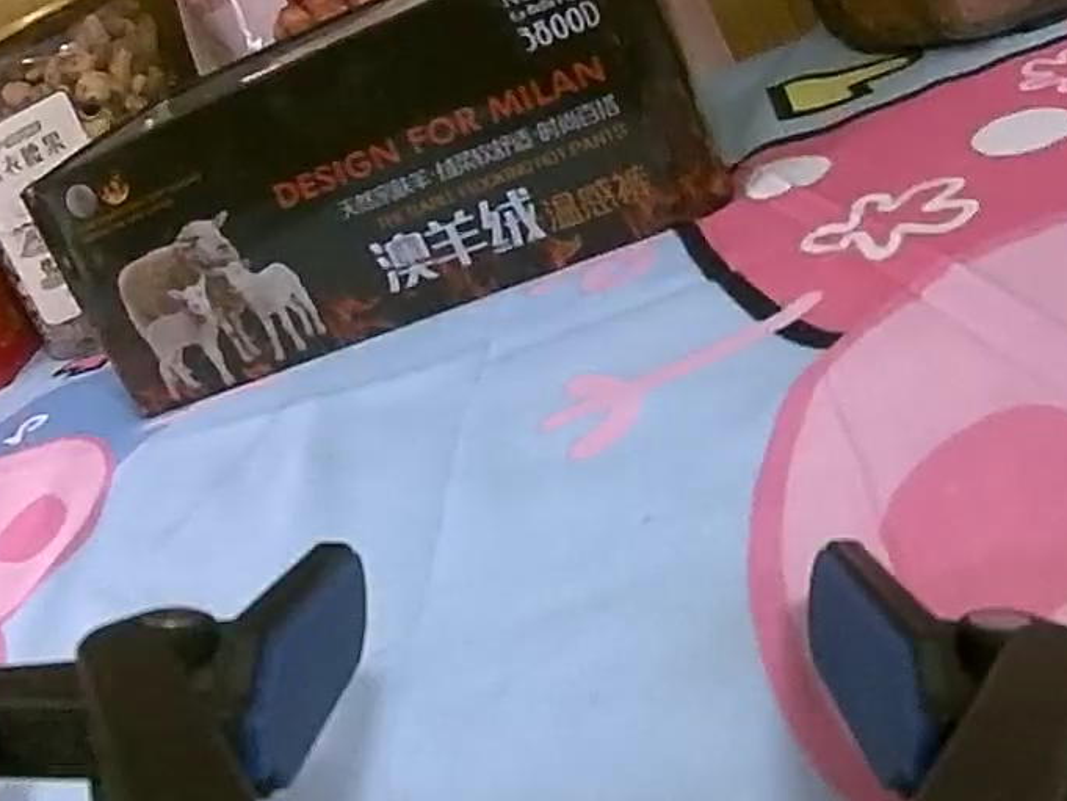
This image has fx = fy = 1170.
Q: Pushing the nut jar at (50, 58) from its right side in the image, would it travel toward the edge or the middle of the photo?
A: the edge
Q: Which way should the camera pan to bring the nut jar to the centre of the view, left or right?
A: left
